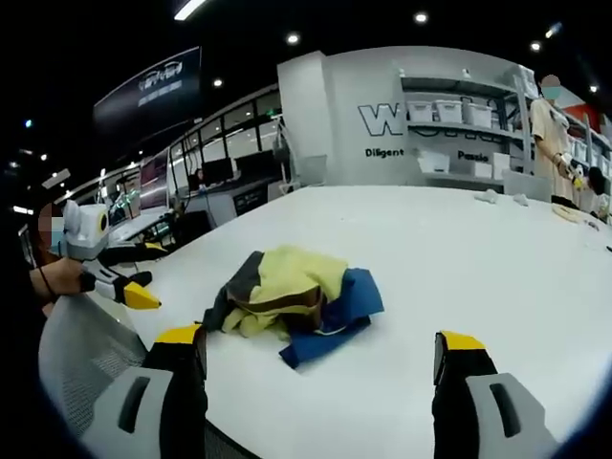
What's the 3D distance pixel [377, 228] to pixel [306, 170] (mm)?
2107
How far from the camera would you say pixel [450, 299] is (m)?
0.247
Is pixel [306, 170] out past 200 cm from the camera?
yes
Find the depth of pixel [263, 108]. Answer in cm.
314.4
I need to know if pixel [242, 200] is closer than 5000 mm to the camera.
yes
